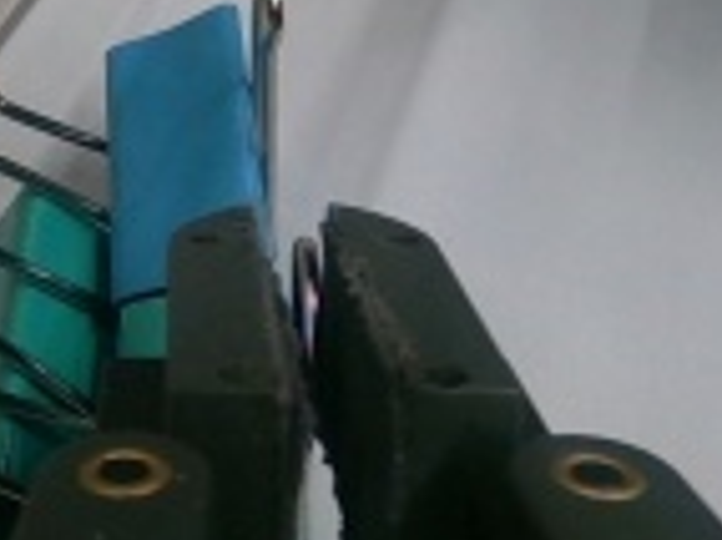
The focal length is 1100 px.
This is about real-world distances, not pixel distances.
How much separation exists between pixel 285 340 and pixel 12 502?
0.047 meters

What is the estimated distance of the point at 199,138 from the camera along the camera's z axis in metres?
0.136

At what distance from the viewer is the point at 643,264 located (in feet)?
0.582

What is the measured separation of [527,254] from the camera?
0.571ft

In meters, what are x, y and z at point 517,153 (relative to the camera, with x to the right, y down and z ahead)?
(0.025, -0.019, 0.185)

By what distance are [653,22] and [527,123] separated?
0.129ft

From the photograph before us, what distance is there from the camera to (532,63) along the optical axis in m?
0.199

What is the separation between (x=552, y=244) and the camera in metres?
0.176

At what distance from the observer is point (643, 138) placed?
0.634ft

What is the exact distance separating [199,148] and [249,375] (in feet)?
0.202

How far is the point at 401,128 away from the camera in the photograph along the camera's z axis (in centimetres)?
18.4

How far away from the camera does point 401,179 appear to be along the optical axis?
0.583 feet

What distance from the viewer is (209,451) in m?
0.076

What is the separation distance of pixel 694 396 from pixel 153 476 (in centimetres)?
11.4

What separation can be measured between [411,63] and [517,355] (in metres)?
0.058

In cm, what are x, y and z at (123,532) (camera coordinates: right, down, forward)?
(-1.4, 1.6, 6.4)

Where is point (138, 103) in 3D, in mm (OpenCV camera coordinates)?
(-30, -22, 145)
